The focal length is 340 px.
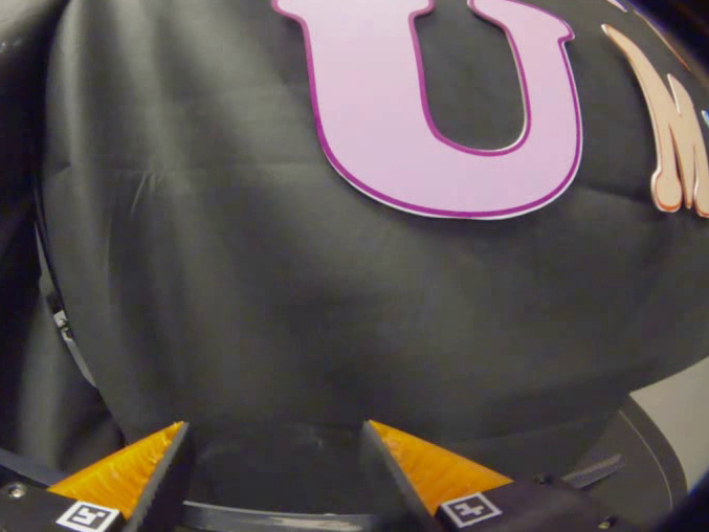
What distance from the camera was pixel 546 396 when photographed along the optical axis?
303mm

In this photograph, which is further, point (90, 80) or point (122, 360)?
point (122, 360)

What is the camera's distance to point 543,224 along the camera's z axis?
0.835ft

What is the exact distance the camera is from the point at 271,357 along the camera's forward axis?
27.5 centimetres

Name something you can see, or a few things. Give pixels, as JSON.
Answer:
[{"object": "washing machine", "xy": [273, 531]}]

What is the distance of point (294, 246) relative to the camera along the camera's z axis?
25.3 centimetres

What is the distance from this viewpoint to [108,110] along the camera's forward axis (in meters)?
0.192

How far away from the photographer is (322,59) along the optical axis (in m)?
0.211

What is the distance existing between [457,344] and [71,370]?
0.375 meters

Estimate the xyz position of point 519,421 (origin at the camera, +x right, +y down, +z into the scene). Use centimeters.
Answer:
(19.1, 18.2, 30.6)

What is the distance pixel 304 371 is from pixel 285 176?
0.184 m

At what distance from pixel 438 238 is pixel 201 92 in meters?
0.220

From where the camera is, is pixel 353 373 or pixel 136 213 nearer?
pixel 136 213

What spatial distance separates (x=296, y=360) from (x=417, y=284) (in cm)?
12.4

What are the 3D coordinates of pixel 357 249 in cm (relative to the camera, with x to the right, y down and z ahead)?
(0.3, -1.4, 25.8)

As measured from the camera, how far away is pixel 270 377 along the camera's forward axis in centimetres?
27.8

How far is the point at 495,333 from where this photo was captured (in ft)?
0.933
